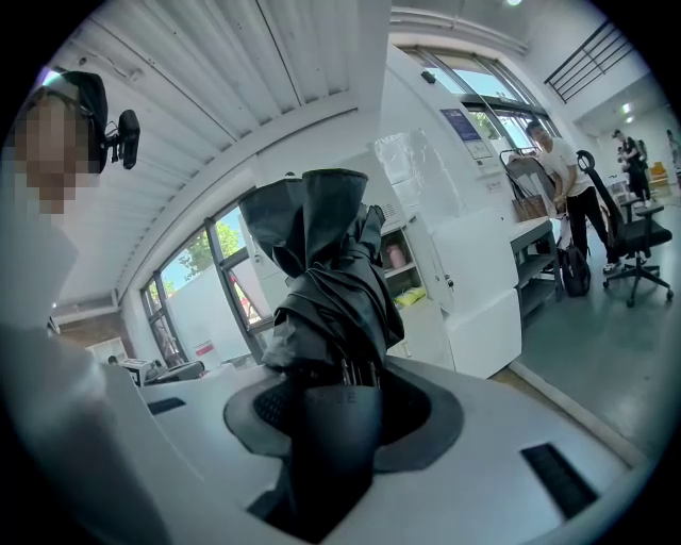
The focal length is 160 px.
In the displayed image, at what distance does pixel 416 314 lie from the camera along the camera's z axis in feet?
2.739

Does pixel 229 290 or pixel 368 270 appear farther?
pixel 229 290

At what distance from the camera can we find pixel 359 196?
9.7cm

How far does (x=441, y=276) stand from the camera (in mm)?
574

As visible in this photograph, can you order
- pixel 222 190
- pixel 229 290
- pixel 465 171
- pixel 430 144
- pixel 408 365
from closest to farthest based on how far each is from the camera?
pixel 408 365 → pixel 430 144 → pixel 465 171 → pixel 222 190 → pixel 229 290

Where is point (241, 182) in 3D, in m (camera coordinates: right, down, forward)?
(-1.099, -0.990, 1.447)

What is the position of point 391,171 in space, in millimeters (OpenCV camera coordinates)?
(305, -629, 877)

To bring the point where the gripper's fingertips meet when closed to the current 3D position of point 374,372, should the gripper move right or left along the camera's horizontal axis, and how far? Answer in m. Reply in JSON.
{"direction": "right", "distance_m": 0.026}

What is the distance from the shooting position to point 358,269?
0.099 m

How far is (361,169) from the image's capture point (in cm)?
82.0

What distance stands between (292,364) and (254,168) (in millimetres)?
1852

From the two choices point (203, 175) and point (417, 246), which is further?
point (203, 175)

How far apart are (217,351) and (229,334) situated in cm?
42.2

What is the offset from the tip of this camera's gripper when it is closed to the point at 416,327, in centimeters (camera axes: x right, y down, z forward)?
(43.1, 25.5, 73.3)

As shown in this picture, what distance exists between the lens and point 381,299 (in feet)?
0.322

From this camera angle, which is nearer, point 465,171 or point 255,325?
point 465,171

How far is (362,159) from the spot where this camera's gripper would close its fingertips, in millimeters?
1015

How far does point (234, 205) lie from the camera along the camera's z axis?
1670mm

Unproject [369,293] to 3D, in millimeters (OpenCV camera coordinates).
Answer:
(17, 12, 97)

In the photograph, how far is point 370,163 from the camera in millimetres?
812

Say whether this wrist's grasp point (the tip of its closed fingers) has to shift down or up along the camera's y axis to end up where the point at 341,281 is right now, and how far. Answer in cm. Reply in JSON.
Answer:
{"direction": "up", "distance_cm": 4.8}

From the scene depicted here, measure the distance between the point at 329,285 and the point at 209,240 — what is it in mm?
2335

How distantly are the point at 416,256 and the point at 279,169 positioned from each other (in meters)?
1.444

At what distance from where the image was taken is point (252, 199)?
0.109 m

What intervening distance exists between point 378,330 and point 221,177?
2.099 metres

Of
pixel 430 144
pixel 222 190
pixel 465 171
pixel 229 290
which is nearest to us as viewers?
pixel 430 144

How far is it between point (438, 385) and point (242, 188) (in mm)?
2154
